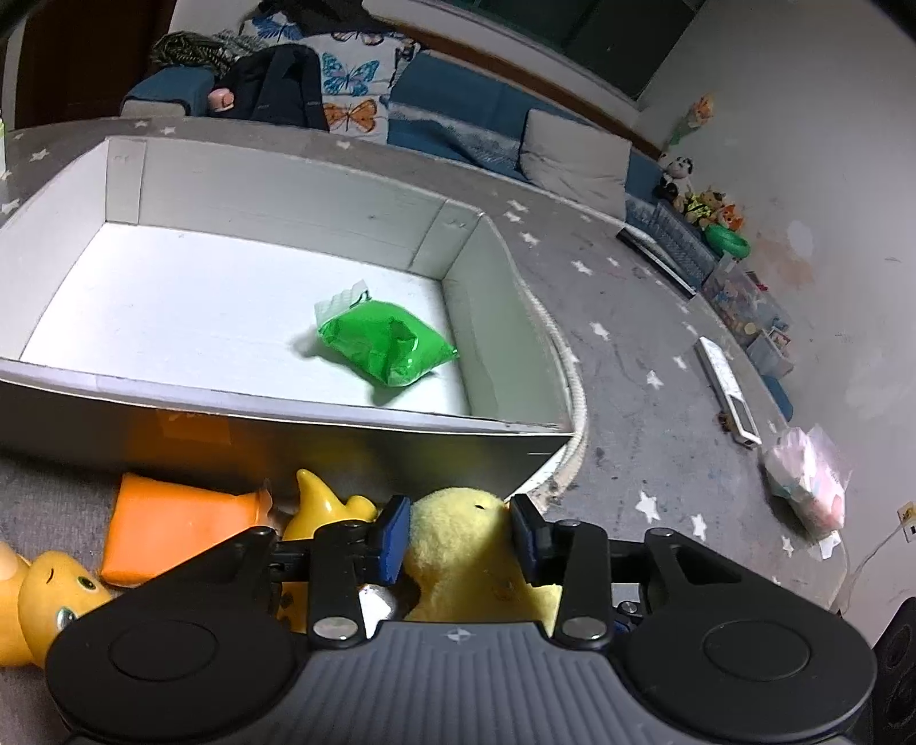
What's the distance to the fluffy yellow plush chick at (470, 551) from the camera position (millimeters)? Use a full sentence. In this image, the depth of the fluffy yellow plush chick at (470, 551) is roughly 134 mm.
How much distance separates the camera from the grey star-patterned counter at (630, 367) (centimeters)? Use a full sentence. The distance between the lens and the grey star-patterned counter at (630, 367) is 37.8 cm.
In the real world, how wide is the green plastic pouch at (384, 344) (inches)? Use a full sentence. The real-world width of the green plastic pouch at (384, 344) is close to 1.6 in.
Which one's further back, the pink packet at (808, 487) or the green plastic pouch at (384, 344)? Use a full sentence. Comparing the pink packet at (808, 487) with the green plastic pouch at (384, 344), the object at greater depth is the pink packet.
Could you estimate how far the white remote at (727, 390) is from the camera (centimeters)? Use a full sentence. The white remote at (727, 390) lies at roughly 42.7 cm from the camera.
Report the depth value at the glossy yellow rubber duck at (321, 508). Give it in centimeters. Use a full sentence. The glossy yellow rubber duck at (321, 508) lies at roughly 14.3 cm from the camera.
